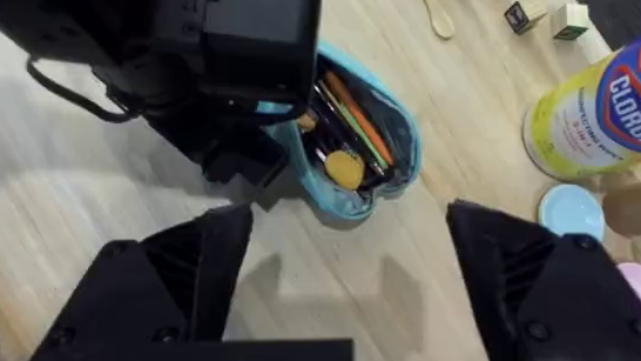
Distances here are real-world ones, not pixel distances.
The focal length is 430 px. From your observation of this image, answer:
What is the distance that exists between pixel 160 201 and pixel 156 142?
0.059 metres

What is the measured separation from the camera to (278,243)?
43.1 centimetres

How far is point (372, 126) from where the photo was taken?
1.410ft

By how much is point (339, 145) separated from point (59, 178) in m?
0.265

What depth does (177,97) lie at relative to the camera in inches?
10.40

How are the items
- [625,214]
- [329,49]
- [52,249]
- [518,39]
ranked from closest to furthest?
[329,49] < [52,249] < [625,214] < [518,39]

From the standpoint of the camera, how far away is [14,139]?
0.418m

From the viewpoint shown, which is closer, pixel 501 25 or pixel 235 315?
pixel 235 315

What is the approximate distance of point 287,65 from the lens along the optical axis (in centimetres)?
21.0

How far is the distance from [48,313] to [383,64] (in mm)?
408

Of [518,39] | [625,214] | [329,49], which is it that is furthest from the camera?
[518,39]

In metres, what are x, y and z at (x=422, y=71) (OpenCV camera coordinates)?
(0.116, -0.125, 0.486)

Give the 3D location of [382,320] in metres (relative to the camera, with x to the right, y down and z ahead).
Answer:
(0.062, 0.141, 0.429)

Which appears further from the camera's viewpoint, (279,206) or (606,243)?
(606,243)

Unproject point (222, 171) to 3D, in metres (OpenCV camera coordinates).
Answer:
(-0.074, -0.007, 0.331)

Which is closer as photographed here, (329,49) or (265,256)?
(329,49)

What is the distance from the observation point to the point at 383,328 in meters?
0.428

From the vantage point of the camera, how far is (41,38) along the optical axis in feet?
0.600

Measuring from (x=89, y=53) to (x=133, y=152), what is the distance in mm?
252

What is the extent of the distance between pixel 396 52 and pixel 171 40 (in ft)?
1.107

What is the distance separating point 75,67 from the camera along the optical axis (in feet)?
1.432

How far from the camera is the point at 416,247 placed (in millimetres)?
447

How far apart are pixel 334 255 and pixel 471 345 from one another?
0.561 ft
